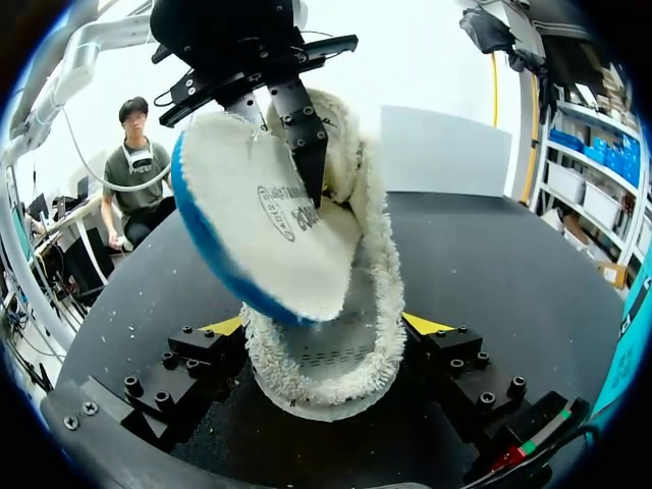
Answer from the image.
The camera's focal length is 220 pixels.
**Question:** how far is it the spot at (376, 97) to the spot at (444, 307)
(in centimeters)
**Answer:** 147.8 centimeters

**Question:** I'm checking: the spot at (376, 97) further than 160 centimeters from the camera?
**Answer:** nope

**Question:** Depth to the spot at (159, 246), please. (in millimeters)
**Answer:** 217 millimeters

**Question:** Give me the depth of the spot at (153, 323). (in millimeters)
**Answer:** 117 millimeters

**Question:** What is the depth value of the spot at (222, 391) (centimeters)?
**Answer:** 6.3 centimeters

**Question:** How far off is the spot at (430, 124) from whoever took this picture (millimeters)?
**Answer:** 273 millimeters

